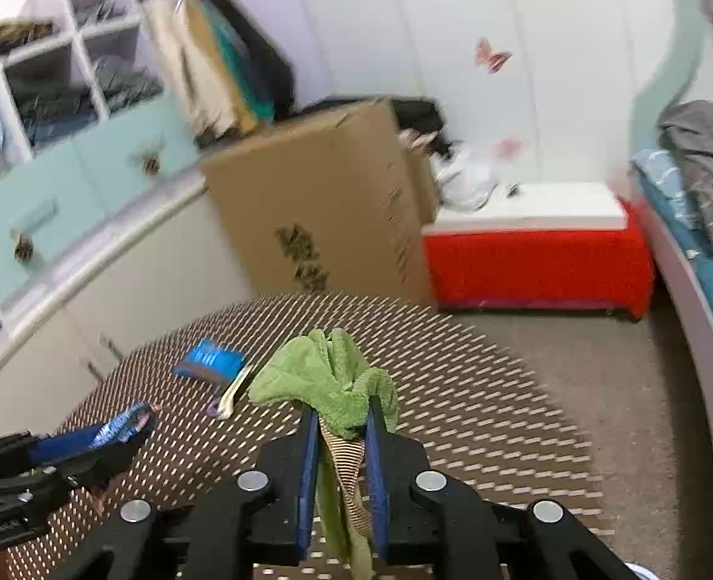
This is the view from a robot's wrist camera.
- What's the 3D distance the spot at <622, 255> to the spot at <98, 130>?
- Approx. 1538 millimetres
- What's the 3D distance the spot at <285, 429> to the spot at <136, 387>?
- Approx. 227 millimetres
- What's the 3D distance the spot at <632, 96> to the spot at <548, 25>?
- Approx. 387 millimetres
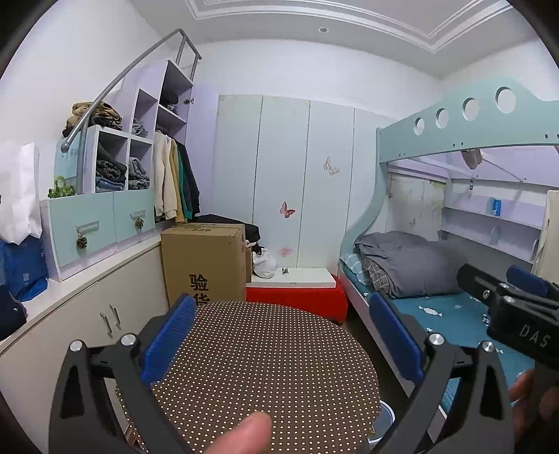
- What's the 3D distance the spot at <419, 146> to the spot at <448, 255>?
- Approx. 829 millimetres
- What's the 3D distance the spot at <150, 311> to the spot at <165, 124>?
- Approx. 1379 millimetres
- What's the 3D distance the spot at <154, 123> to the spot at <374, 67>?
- Approx. 2044 millimetres
